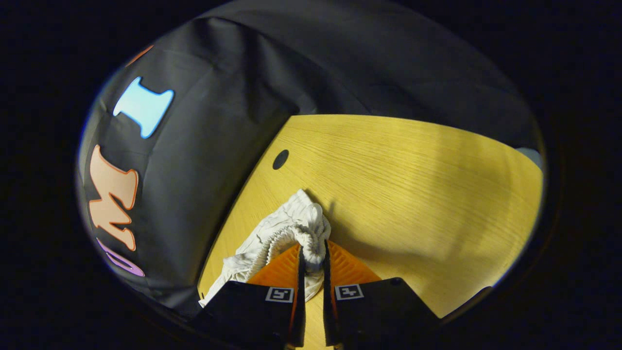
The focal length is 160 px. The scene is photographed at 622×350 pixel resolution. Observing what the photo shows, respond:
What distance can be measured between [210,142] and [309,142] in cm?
25.4

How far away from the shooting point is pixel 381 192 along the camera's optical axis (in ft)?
0.490

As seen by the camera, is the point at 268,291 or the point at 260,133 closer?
the point at 268,291

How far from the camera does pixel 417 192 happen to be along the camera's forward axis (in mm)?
123

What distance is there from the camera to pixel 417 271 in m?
0.084

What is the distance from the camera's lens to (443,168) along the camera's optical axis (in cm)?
11.3

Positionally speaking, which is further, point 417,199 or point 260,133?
point 260,133

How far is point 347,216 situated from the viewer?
162mm

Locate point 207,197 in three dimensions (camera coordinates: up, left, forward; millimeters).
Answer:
(-59, 293, 363)

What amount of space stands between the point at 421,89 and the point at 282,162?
1.380 ft

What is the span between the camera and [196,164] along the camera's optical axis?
0.316 meters

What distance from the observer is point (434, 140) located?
0.131 metres

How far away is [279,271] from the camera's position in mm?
84

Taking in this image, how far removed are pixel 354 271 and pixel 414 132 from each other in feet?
0.590

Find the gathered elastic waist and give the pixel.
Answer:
(299,228)

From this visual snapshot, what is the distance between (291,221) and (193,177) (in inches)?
12.71

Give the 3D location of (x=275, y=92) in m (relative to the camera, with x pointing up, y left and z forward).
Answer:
(0.283, 0.104, 0.373)
